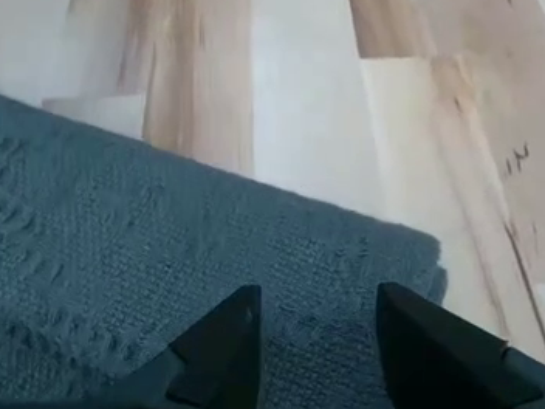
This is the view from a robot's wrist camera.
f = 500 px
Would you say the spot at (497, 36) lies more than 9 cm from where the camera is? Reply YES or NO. YES
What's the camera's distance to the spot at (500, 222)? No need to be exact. 17 cm
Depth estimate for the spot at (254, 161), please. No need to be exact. 19 cm
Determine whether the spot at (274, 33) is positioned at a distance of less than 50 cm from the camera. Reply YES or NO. YES
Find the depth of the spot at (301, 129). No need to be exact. 20 cm
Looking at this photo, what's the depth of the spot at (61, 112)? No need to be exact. 21 cm
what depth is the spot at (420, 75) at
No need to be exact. 21 cm
